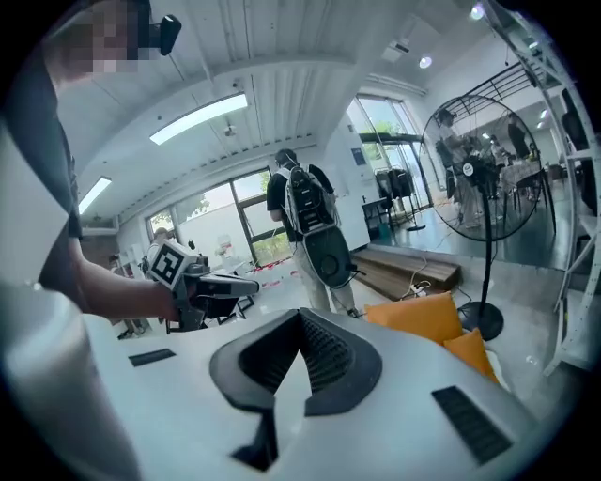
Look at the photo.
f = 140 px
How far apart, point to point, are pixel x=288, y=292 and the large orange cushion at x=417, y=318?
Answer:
They're about 2.12 m apart.
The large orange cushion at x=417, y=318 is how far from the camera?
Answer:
It's about 0.53 m away.
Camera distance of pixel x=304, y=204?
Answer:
It's about 1.02 m away.
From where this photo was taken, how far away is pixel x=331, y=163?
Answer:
Somewhere near 3.10 m.
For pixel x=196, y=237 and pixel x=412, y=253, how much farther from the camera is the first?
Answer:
1.44 m behind.
